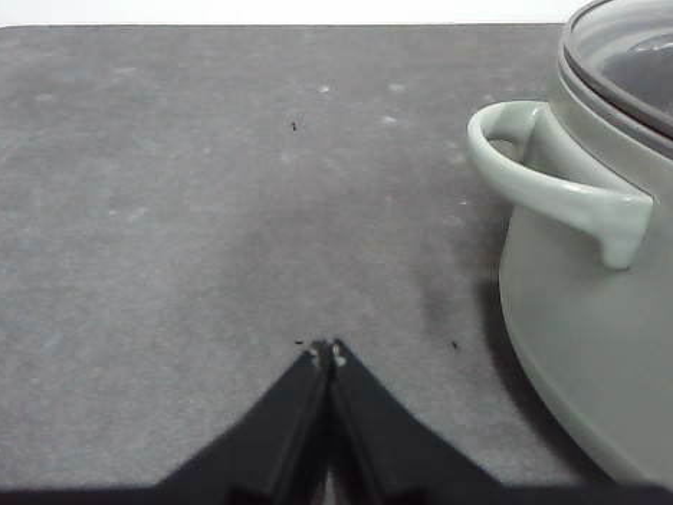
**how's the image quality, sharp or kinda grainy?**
kinda grainy and a bit soft

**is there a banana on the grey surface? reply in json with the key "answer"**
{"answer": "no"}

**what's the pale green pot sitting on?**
a grey tabletop

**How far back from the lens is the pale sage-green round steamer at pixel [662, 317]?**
approx. 0.191 m

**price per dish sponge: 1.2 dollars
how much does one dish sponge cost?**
1.2 dollars

